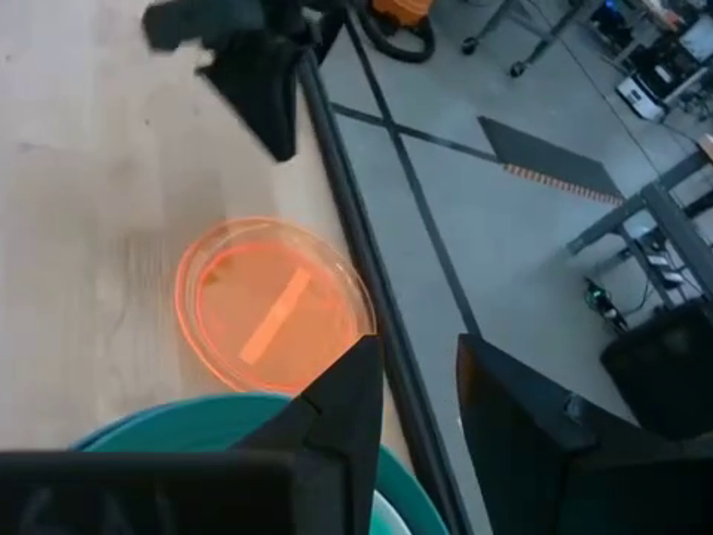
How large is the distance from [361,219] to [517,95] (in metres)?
3.602

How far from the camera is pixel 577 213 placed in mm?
2950

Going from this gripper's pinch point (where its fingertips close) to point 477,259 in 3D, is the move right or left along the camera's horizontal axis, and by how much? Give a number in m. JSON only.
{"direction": "right", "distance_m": 0.520}

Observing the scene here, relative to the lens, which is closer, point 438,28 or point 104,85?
point 104,85

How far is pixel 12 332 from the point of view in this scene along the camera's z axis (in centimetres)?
26.8

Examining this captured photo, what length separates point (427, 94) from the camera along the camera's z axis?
2778 mm

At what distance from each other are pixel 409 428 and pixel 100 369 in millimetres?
214

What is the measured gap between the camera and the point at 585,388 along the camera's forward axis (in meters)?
1.984

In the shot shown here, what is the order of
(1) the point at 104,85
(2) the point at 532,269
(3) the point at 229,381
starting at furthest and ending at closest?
1. (2) the point at 532,269
2. (1) the point at 104,85
3. (3) the point at 229,381

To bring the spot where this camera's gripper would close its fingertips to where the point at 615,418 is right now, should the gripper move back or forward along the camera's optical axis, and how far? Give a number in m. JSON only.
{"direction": "back", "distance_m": 0.042}

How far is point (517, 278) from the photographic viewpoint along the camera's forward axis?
2.189 meters

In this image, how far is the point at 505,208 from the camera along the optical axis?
2502 mm

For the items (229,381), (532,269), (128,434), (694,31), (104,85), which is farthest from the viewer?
(694,31)

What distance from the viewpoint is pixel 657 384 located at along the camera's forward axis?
77.66 inches

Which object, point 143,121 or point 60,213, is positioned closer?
point 60,213

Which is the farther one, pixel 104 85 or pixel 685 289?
pixel 685 289

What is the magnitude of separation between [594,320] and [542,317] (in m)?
0.415

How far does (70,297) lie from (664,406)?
89.24 inches

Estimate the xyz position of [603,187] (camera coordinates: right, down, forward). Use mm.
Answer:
(1803, -579, 3444)

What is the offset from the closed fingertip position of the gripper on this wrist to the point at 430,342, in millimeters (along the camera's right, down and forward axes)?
(240, 238, 1538)

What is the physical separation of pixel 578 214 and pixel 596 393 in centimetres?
132.6

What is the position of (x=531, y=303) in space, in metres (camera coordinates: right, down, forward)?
(0.781, 0.163, 2.128)

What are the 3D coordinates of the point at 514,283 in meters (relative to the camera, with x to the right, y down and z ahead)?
(0.717, 0.071, 2.157)

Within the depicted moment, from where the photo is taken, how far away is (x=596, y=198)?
3.281 m

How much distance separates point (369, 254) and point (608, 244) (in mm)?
2937

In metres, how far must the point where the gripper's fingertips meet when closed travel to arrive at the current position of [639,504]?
0.066

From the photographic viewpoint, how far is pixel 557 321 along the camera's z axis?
7.076ft
